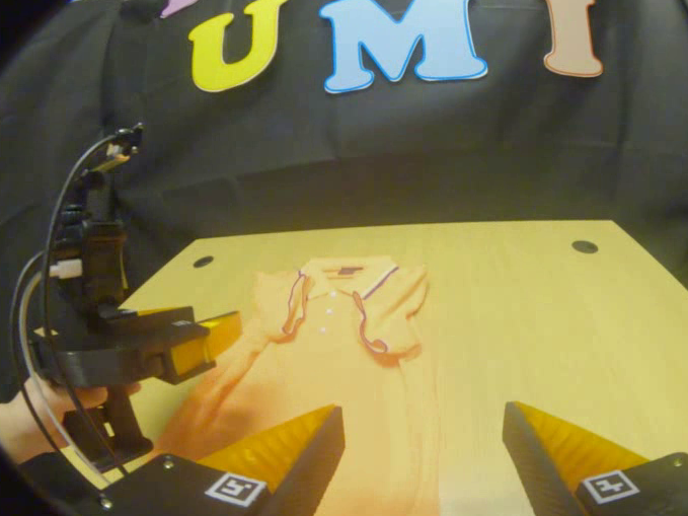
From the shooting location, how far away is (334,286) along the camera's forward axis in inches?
20.02

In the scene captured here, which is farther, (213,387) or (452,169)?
(452,169)

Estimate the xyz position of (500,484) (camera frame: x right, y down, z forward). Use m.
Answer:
(0.114, 0.215, 0.183)

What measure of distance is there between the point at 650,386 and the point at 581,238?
40.6cm

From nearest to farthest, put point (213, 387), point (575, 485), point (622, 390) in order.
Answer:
point (575, 485)
point (622, 390)
point (213, 387)

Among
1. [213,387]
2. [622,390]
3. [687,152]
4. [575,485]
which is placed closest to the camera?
[575,485]

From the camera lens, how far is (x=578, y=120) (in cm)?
49.4

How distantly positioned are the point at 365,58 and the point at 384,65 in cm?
4.9

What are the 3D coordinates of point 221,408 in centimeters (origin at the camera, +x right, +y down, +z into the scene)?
(-15.3, 18.7, 31.9)

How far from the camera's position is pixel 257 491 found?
6.7 centimetres

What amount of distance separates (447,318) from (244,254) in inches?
19.02

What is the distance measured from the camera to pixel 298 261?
24.92 inches

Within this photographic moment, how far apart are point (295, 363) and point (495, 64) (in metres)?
0.706

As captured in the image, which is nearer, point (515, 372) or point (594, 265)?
point (515, 372)

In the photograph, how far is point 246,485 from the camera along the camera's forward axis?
69 mm

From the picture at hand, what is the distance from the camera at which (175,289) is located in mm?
616

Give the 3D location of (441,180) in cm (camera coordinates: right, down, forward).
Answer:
(20.1, -18.9, 65.1)

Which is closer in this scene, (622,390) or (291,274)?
(622,390)

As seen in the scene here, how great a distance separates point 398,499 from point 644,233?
0.829 meters

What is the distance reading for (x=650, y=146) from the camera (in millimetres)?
442

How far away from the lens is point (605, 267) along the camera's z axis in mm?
415

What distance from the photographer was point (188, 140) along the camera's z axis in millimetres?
768

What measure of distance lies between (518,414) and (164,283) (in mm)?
728
